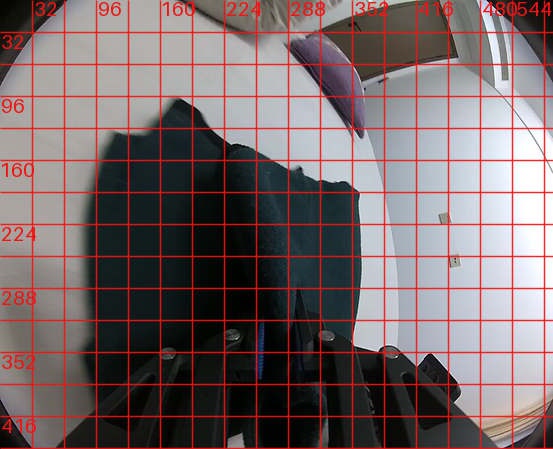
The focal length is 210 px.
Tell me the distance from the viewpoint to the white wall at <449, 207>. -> 121.7 cm
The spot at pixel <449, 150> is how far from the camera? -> 126.1 cm
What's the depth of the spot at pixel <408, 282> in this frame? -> 135.3 cm
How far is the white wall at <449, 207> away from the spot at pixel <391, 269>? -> 109.9 cm
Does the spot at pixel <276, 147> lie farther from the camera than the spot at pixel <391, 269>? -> No
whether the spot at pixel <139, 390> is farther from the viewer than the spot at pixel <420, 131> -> No
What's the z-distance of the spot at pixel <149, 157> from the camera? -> 11.6 cm
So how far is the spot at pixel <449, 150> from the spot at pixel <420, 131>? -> 37.0 cm
